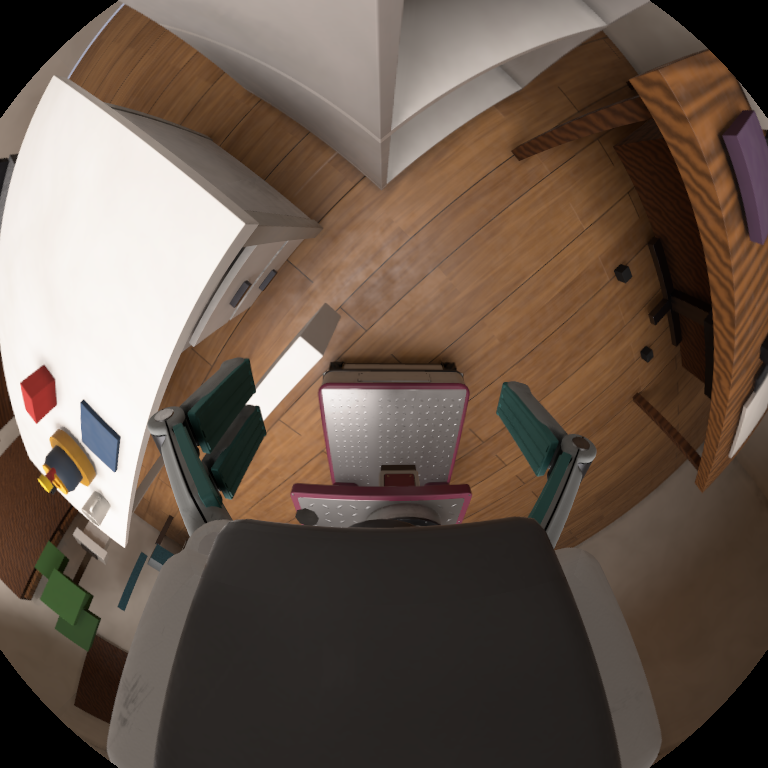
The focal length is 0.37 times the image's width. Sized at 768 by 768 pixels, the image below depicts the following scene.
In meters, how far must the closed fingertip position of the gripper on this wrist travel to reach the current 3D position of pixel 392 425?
0.902

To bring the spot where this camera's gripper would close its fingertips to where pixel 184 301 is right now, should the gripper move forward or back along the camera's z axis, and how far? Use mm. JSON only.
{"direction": "forward", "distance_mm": 147}

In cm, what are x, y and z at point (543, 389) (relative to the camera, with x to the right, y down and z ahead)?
(78.4, 2.7, 123.1)

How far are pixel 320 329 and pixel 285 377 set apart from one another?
0.098 meters

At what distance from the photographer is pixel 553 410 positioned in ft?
4.256

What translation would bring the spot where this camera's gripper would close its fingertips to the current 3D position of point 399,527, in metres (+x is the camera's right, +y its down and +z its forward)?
(0.004, 0.006, -0.109)

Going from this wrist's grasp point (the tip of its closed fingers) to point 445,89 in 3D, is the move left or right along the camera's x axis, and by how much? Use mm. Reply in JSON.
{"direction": "right", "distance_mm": 102}

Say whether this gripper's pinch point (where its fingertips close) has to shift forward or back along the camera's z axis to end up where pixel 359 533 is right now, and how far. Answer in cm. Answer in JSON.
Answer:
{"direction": "back", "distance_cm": 11.1}

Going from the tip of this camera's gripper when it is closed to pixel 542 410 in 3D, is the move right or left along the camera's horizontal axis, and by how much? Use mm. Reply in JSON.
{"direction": "right", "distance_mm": 69}

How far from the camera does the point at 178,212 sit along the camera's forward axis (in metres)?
0.223

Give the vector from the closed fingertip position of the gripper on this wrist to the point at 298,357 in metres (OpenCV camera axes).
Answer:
(-0.123, -0.046, 0.267)

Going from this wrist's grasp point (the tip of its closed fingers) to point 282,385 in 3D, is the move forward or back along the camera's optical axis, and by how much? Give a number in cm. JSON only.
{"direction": "forward", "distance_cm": 29.1}

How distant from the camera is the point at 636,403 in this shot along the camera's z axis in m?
1.246

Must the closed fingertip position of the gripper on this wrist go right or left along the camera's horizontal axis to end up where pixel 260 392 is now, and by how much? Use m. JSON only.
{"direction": "left", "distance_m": 0.199}

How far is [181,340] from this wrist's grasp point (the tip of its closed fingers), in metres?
0.347

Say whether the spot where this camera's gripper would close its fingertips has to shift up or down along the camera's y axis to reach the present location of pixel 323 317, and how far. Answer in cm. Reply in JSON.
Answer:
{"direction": "up", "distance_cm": 12.7}

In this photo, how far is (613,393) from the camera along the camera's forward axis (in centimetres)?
125.0

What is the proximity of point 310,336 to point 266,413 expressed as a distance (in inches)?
6.24

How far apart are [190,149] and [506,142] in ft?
3.338

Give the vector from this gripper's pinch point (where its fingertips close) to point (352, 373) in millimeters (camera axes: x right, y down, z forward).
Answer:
(-111, -45, 875)
